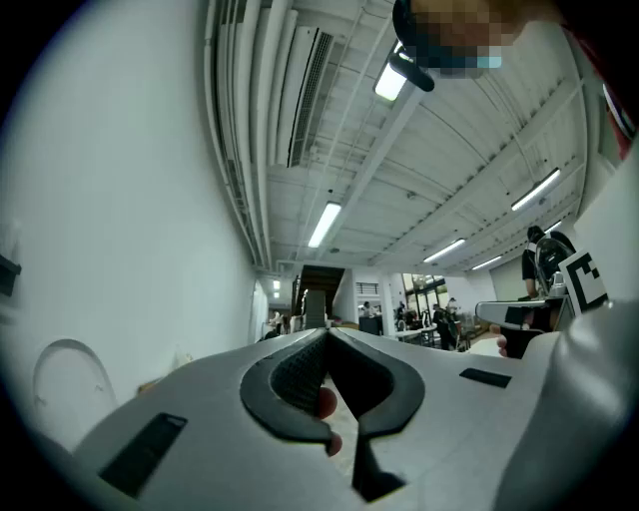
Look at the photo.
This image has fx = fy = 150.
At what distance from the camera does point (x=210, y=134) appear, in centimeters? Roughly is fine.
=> Point (x=210, y=134) sits about 94 cm away.
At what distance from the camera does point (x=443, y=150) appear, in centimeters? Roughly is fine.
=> Point (x=443, y=150) sits about 125 cm away.
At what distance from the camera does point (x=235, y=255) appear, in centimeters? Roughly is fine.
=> Point (x=235, y=255) sits about 216 cm away.
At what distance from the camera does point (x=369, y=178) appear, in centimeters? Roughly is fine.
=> Point (x=369, y=178) sits about 156 cm away.
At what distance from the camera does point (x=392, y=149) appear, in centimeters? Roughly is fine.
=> Point (x=392, y=149) sits about 136 cm away.
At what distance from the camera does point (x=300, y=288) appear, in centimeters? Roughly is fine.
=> Point (x=300, y=288) sits about 367 cm away.
